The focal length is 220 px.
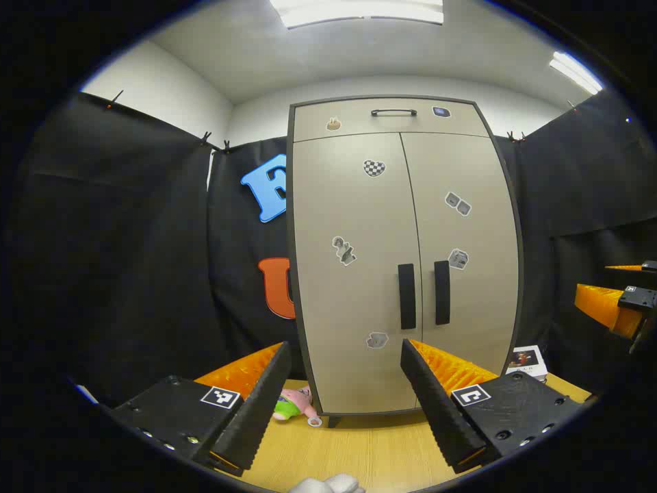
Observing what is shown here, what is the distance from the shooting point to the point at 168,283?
2.274 feet

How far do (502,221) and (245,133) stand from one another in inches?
67.43

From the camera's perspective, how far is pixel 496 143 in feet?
1.27

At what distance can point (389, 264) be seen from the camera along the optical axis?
1.352 feet

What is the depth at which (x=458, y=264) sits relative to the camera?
0.40 m

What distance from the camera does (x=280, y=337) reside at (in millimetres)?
921

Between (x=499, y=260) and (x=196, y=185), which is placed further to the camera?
(x=196, y=185)

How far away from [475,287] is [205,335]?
40.15 inches

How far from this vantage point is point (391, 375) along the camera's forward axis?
1.311 ft

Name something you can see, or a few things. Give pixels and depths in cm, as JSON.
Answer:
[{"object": "beige double-door shoe cabinet", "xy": [404, 253], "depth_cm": 40.9}, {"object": "black handle", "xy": [393, 112], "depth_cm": 43.1}]

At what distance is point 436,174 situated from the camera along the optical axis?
1.347 ft

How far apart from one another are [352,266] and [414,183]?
234mm

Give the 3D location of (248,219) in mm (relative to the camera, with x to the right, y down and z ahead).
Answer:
(-375, -142, 965)

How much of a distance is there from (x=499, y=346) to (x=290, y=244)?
0.57m

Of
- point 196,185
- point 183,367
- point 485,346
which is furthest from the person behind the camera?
point 196,185

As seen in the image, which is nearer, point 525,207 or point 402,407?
point 402,407

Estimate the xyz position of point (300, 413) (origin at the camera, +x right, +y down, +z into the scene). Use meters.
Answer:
(-0.117, 0.660, 0.553)

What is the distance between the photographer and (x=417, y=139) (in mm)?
420
